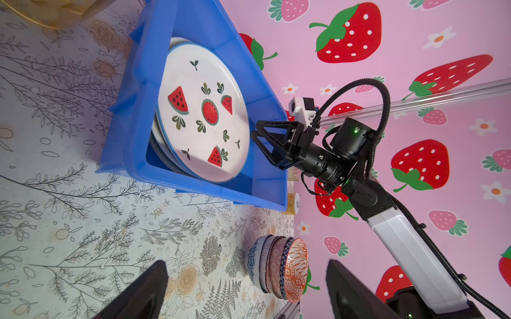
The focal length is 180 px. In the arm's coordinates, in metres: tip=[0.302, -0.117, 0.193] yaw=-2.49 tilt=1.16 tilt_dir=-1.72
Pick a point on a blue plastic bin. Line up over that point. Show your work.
Blue plastic bin: pixel (197, 20)
Where the gripper would land: (91, 243)
Gap right in the image ≈ 0.053 m
Gap up in the image ≈ 0.281 m
Image right, in the arm's axes = (cos(yaw), sin(yaw)) = (cos(-2.49), sin(-2.49)) = (-0.795, -0.606)
Image up, in the arm's axes = (-sin(yaw), cos(yaw)) = (0.606, -0.795)
Move = gap right · image right + gap up · image up = 0.053 · (-0.795, -0.606) + 0.281 · (0.606, -0.795) = (0.128, -0.256) m
Goal = tip + move = (0.302, -0.117) + (0.128, -0.256) = (0.430, -0.373) m
Distance to move = √(0.128² + (-0.256)²) = 0.286 m
Already lined up (within 0.02 m)? 0.286 ≥ 0.02, so no
